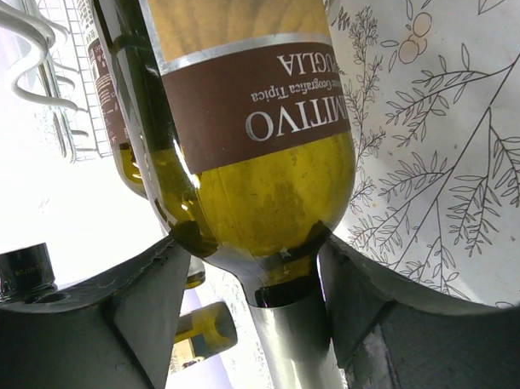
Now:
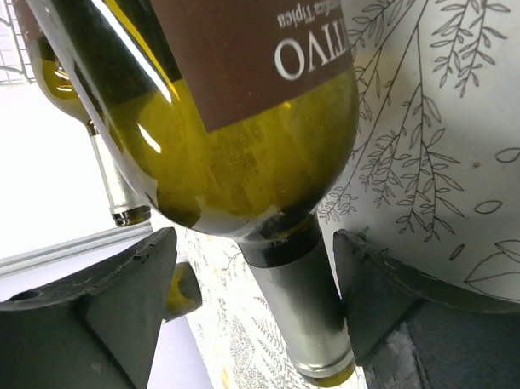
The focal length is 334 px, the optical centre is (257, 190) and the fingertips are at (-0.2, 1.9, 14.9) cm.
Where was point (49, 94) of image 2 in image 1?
[125, 177]
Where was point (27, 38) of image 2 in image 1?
[114, 141]
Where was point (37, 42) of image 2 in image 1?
[121, 142]
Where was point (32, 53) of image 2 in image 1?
[115, 148]
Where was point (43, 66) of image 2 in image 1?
[121, 157]
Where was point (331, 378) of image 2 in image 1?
out of view
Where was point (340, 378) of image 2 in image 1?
out of view
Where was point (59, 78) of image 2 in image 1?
[135, 168]
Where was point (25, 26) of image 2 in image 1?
[113, 132]
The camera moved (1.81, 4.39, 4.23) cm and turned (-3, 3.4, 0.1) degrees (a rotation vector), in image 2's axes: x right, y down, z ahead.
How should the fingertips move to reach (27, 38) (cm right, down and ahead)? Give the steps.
In image 1: (114, 141)
Lens distortion: small
With the camera's turn undone = (114, 141) rotated by (3, -3.4, -0.1) degrees = (88, 122)
Disparity in y = 122 - 38 = 84 px
Pixels from centre = 122 - 190 = -68 px
Depth = (focal length · move down - pixels from centre · move ahead) / disparity = (334 · 4.39 - (-68) · 4.23) / 84 = (1466.26 - (-287.64)) / 84 = 1753.9 / 84 = 20.9 cm
Right of the camera ≈ -14.6 cm
Down from the camera ≈ -9.7 cm
From the fingertips = (right, down, depth) - fingertips = (-14.6, -9.7, 20.9) - (-0.2, 1.9, 14.9) = (-14.4, -11.6, 6.0) cm
If I closed now, would that point be between the fingertips? no
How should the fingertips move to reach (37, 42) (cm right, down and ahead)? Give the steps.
In image 1: (121, 142)
Lens distortion: small
With the camera's turn undone = (121, 142) rotated by (3, -3.4, -0.1) degrees = (96, 123)
Disparity in y = 123 - 42 = 81 px
Pixels from centre = 123 - 190 = -67 px
Depth = (focal length · move down - pixels from centre · move ahead) / disparity = (334 · 4.39 - (-67) · 4.23) / 81 = (1466.26 - (-283.41)) / 81 = 1749.67 / 81 = 21.6 cm
Right of the camera ≈ -14.5 cm
Down from the camera ≈ -9.8 cm
From the fingertips = (right, down, depth) - fingertips = (-14.5, -9.8, 21.6) - (-0.2, 1.9, 14.9) = (-14.3, -11.7, 6.7) cm
If I closed now, would that point be between the fingertips? no
